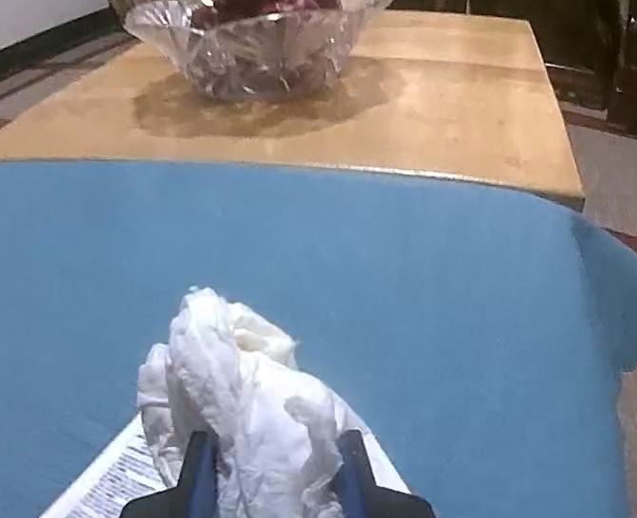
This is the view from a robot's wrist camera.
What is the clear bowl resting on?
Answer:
A light wooden tabletop
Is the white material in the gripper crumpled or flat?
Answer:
It is crumpled into a wad.
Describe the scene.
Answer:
A gripper holds a crumpled white wad over a blue cloth, with a piece of printed white material beside it. The cloth covers the near part of a light wooden table. Further back on the table is a clear, faceted bowl with something dark red in it.
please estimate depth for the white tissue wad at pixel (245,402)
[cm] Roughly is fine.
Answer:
Roughly 11 cm.
